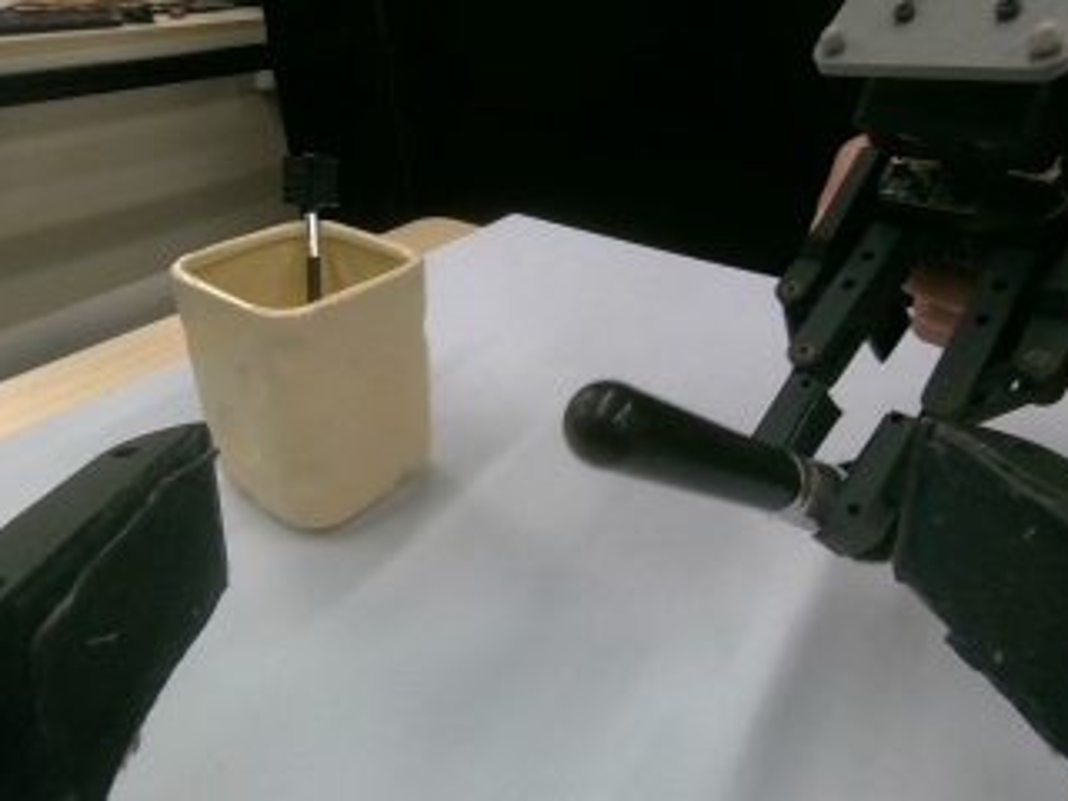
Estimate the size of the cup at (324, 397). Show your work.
Real size ≈ 13.3 cm
Edges: (288, 226), (350, 516)
Apparent size = √((350 - 288)² + (516 - 226)²) = 297 px
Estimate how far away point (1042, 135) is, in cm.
17.3
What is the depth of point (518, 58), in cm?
109.4
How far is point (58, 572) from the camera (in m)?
0.062
